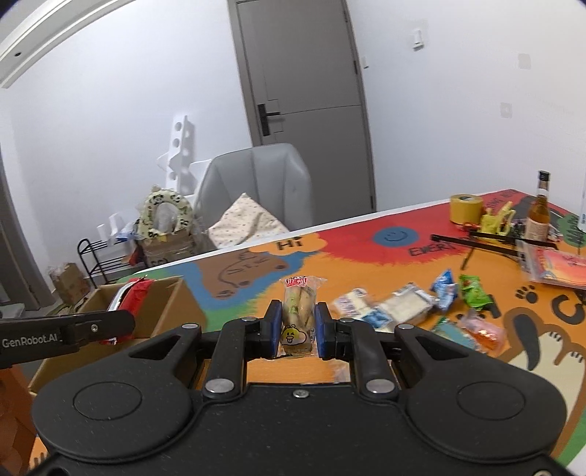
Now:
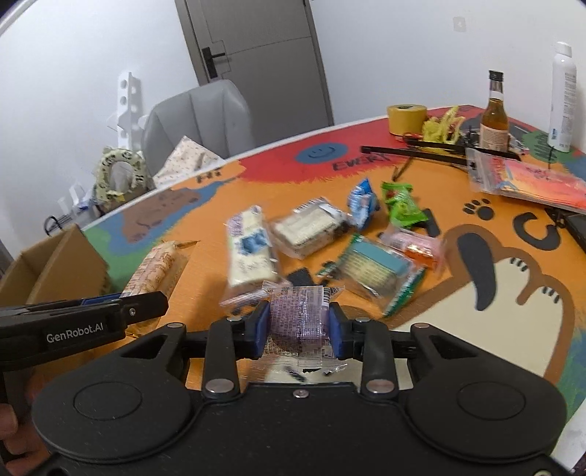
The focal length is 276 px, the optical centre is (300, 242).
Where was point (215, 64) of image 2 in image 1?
[269, 122]
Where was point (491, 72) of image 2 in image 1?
[540, 173]
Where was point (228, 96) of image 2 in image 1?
[290, 160]
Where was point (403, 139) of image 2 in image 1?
[464, 229]
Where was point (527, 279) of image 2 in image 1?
[561, 347]
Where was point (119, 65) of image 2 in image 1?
[174, 106]
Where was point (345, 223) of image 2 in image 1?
[435, 306]
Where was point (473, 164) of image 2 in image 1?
[522, 255]
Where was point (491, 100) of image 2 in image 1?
[538, 196]
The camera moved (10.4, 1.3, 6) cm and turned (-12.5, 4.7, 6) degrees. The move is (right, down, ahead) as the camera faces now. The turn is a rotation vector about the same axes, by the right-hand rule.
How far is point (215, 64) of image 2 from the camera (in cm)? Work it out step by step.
Same point in image 1: (269, 122)
Lens distortion: too large to triangulate
Depth ≈ 151.6 cm
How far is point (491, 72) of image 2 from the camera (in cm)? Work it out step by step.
Same point in image 1: (540, 173)
Lens distortion: too large to triangulate
Depth ≈ 28.5 cm
